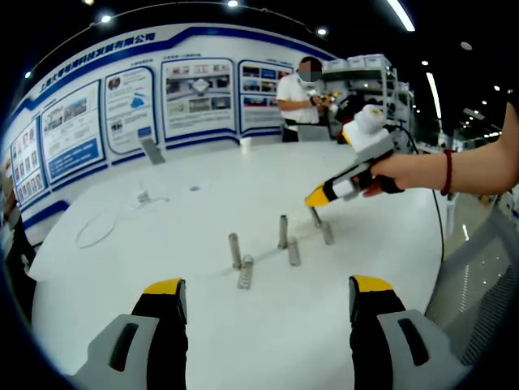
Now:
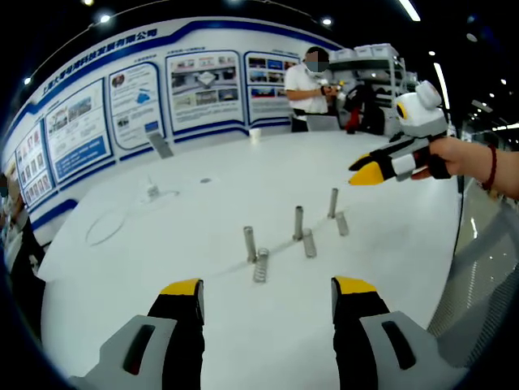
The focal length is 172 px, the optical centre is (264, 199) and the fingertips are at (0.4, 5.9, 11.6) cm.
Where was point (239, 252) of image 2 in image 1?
[224, 258]
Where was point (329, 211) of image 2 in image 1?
[314, 221]
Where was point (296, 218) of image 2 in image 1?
[281, 226]
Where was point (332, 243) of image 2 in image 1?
[316, 252]
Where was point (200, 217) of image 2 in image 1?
[188, 224]
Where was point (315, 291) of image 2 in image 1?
[298, 298]
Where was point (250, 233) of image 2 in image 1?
[235, 240]
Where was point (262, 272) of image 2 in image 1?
[246, 279]
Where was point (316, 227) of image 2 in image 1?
[301, 235]
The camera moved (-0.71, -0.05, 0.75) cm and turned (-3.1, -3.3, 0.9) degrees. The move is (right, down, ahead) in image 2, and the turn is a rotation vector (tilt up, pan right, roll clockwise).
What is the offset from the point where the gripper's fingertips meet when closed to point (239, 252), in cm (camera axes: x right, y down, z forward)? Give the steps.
Same point in image 1: (224, 258)
Lens distortion: small
With the camera's turn undone = (224, 258) rotated by (3.1, 3.3, -0.9) degrees = (236, 248)
Shift in y = 248 − 252 = -4 px, too small to triangulate
Estimated depth ≈ 25.0 cm
Right of the camera ≈ -3.7 cm
Down from the camera ≈ 8.0 cm
From the fingertips = (right, down, depth) − fingertips = (-3.7, 8.0, 25.0) − (0.4, 5.9, 11.6) = (-4.1, 2.1, 13.4) cm
Between the fingers? no
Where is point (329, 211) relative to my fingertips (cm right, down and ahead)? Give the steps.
Same point in image 1: (314, 221)
Lens distortion: small
With the camera's turn undone = (314, 221) rotated by (3.1, 3.3, -0.9) degrees = (325, 211)
Shift in x = 325 − 329 = -4 px, too small to triangulate
Estimated depth ≈ 30.5 cm
Right of the camera ≈ 12.2 cm
Down from the camera ≈ 2.3 cm
From the fingertips = (right, down, depth) − fingertips = (12.2, 2.3, 30.5) − (0.4, 5.9, 11.6) = (11.8, -3.6, 18.9) cm
Between the fingers? no
